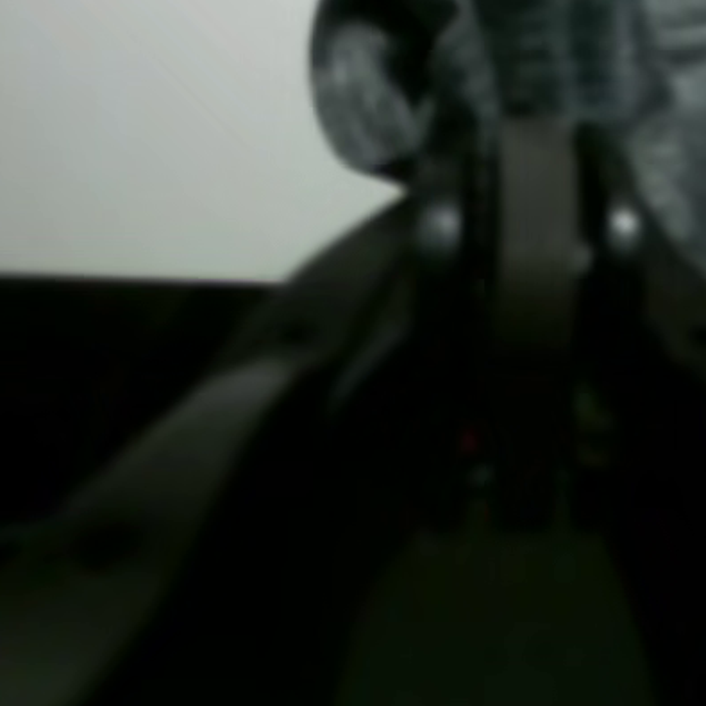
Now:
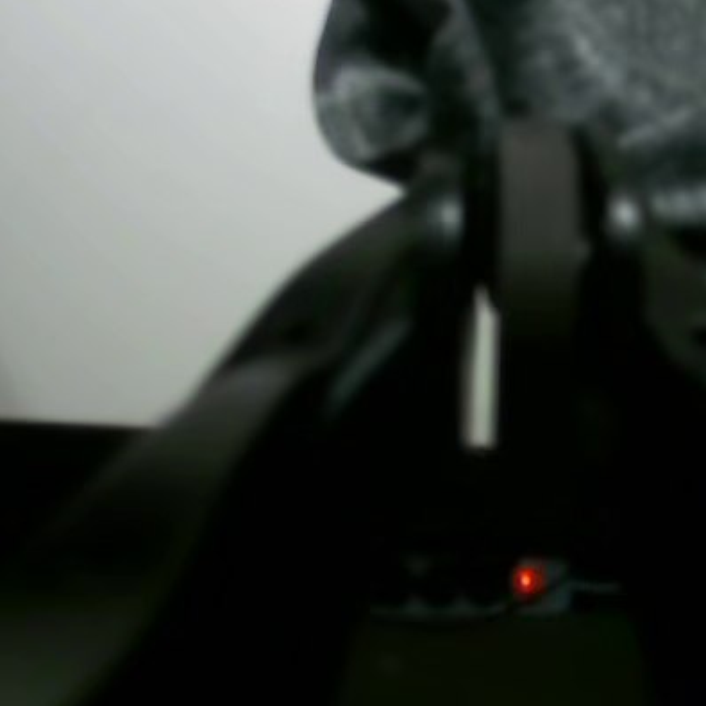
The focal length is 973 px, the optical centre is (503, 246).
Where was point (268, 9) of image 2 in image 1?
out of view
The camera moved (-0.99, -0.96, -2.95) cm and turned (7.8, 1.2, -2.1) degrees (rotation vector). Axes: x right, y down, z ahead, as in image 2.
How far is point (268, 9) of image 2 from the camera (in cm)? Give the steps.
In image 1: out of view, so can't triangulate
Depth by eye ≈ 25.7 cm
